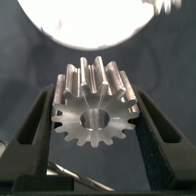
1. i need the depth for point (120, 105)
Roughly 9.6 centimetres from the viewpoint.
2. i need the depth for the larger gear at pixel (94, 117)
Roughly 10.5 centimetres from the viewpoint.
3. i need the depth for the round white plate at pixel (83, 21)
Roughly 16.8 centimetres from the viewpoint.
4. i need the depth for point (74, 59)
Roughly 19.5 centimetres from the viewpoint.
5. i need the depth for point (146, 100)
Roughly 10.6 centimetres from the viewpoint.
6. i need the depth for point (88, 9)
Roughly 16.2 centimetres from the viewpoint.
